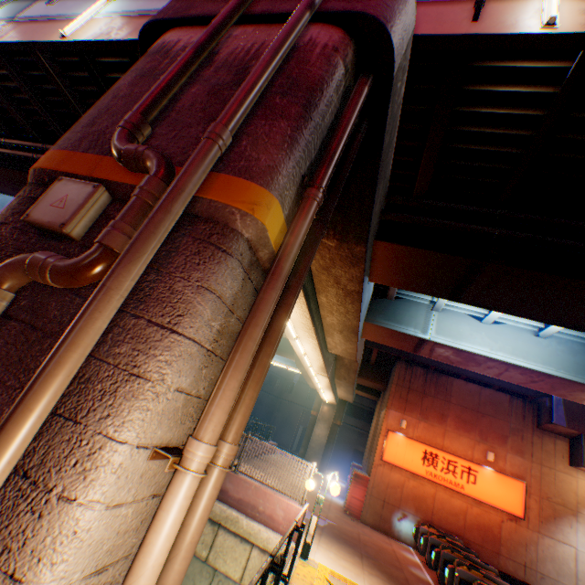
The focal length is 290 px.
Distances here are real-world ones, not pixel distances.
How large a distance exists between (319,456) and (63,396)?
3059cm

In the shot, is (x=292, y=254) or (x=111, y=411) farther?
(x=292, y=254)

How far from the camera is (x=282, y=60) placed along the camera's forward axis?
130 inches

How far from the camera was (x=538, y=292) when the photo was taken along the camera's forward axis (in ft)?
21.9

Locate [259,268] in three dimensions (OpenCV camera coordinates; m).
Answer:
(-0.35, -0.25, 3.07)

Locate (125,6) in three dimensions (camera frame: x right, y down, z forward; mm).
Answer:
(-4291, -7347, 7523)

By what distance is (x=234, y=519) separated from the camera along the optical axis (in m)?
9.00

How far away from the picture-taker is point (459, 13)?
4793 millimetres

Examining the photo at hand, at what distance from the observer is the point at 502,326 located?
10914mm

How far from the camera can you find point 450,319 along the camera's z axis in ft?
37.3

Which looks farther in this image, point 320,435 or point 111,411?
point 320,435

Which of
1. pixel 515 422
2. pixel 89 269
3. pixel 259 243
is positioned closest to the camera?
pixel 89 269

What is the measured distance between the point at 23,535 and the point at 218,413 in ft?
4.10

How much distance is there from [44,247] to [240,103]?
235 centimetres

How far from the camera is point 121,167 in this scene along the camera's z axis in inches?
123

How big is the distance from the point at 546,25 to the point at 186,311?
6172mm

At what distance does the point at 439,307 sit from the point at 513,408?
1007cm

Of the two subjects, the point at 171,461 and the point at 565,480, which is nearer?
the point at 171,461

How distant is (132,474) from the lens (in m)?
2.04

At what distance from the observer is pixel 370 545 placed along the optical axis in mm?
11766

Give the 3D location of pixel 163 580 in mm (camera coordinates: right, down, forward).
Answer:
(-1008, 2247, 2279)

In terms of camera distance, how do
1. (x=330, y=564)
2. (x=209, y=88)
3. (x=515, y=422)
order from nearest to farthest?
(x=209, y=88) < (x=330, y=564) < (x=515, y=422)

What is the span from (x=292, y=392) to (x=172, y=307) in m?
42.9
